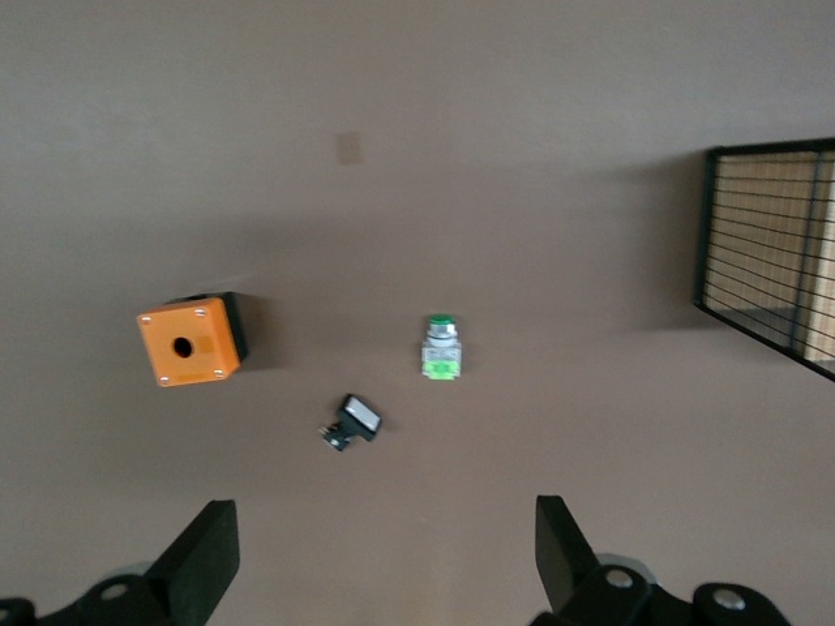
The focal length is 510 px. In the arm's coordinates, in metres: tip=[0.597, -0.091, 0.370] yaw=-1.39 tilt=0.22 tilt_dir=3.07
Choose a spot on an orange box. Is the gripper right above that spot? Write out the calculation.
Orange box: at (192, 335)
Going straight down, the gripper lands at: (430, 271)
Error right in the image ≈ -0.231 m
Error up in the image ≈ -0.048 m
Image right, in the arm's axes = (cos(yaw), sin(yaw)) = (cos(-1.39), sin(-1.39)) = (0.180, -0.984)
Image up, in the arm's axes = (-sin(yaw), cos(yaw)) = (0.984, 0.180)
Move = error right * image right + error up * image up = -0.231 * (0.180, -0.984) + (-0.048) * (0.984, 0.180) = (-0.089, 0.219) m
Goal = tip + move = (0.597, -0.091) + (-0.089, 0.219) = (0.508, 0.128) m
Length of the move = sqrt((-0.089)^2 + 0.219^2) = 0.236 m
Lined up (within 0.02 m)? 0.236 >= 0.02, so no
